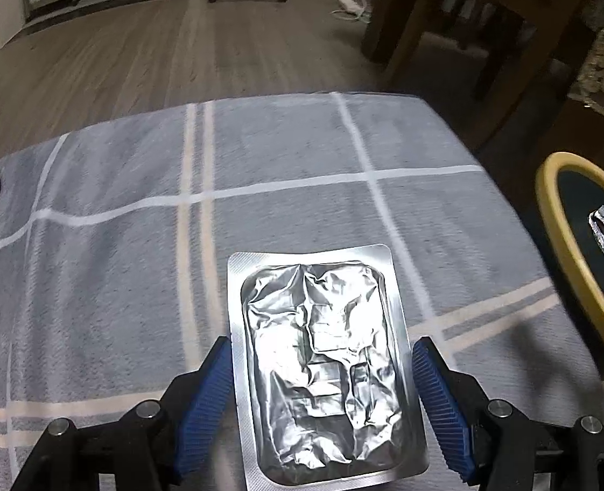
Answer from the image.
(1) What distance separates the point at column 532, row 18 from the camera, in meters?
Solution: Roughly 0.341 m from the viewpoint.
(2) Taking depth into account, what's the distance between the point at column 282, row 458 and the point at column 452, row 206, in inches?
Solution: 8.2 in
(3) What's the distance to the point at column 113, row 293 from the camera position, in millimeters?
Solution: Depth: 161 mm.
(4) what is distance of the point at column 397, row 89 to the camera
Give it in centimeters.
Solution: I'd say 81.1 cm.
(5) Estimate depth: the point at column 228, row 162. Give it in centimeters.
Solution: Somewhere near 22.5 cm.
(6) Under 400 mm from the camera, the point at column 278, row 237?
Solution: Yes
